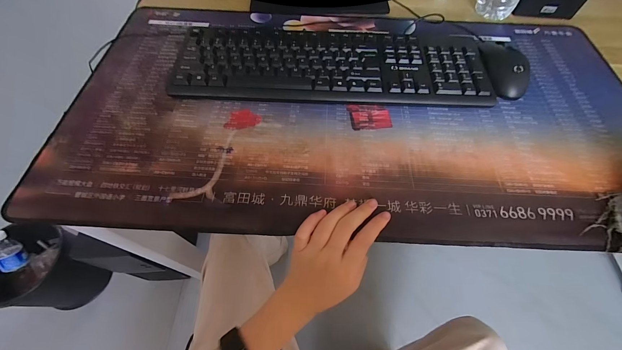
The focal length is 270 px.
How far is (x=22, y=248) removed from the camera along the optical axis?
2.582 feet

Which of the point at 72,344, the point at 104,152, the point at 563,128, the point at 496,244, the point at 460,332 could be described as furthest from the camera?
the point at 72,344

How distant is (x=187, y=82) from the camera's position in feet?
1.18

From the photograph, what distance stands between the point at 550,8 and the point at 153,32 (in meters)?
0.68

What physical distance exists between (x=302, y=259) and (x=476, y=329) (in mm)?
467

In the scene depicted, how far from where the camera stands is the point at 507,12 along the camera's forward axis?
47.6 centimetres

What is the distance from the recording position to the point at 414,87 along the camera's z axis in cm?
36.3

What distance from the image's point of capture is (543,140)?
0.34 m

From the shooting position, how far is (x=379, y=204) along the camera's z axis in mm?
299

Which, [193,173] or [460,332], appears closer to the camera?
[193,173]

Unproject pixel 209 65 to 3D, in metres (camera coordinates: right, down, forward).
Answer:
(-0.142, -0.153, 0.375)

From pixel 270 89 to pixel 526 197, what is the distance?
0.34m

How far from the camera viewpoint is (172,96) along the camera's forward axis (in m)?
0.37

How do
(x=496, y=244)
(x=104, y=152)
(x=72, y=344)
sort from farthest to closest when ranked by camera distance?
(x=72, y=344) > (x=104, y=152) > (x=496, y=244)

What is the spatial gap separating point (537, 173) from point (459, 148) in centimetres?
9.2

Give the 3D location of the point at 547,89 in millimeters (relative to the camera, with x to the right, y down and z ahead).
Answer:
(347, -125, 395)

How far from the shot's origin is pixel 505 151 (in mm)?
335

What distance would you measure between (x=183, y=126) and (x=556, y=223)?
1.473 feet

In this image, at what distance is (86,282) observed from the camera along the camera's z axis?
2.811 ft

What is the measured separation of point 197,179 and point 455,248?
2.974 feet

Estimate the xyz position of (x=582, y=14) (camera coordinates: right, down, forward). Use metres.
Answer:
(0.542, -0.321, 0.537)

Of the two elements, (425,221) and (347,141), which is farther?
(347,141)

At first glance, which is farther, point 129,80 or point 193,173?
point 129,80
